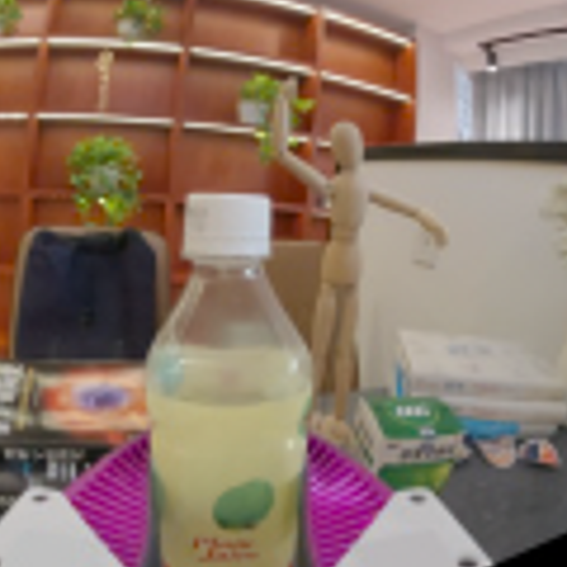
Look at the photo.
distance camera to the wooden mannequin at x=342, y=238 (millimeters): 378
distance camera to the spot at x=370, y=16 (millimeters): 2460
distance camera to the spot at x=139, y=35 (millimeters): 1903
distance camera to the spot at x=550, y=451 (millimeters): 395
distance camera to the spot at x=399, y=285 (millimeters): 1131
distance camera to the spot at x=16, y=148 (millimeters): 1939
